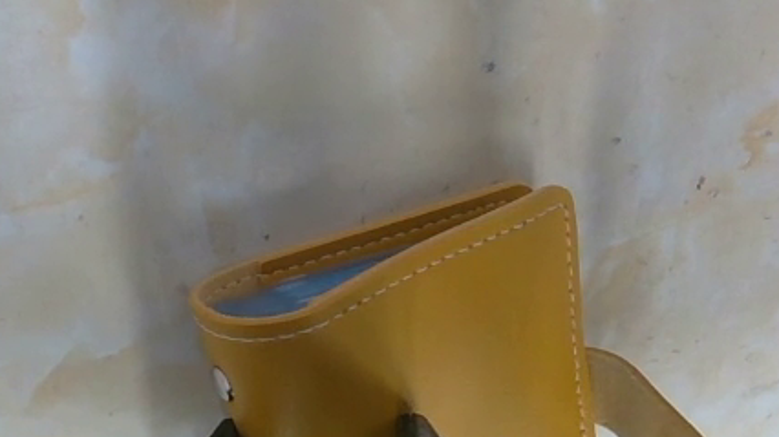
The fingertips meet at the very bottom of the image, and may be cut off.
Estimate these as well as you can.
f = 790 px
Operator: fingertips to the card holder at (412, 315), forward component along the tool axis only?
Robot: Roughly 0.3 inches
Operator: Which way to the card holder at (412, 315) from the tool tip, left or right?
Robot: Right
